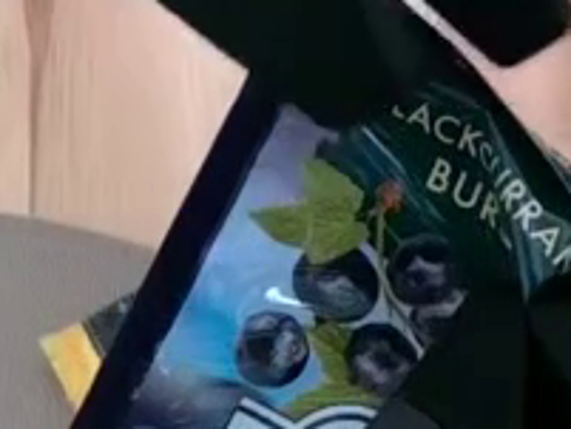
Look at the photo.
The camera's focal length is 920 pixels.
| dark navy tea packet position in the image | (347, 291) |
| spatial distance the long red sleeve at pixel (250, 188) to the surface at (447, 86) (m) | Not found |
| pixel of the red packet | Not visible |
